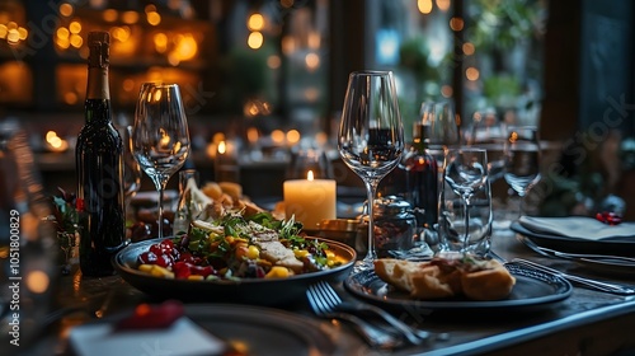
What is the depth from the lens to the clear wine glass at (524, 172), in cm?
158.2
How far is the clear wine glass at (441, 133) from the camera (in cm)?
170.3
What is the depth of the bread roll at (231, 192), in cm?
168.1
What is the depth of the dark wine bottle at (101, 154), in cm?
107.8
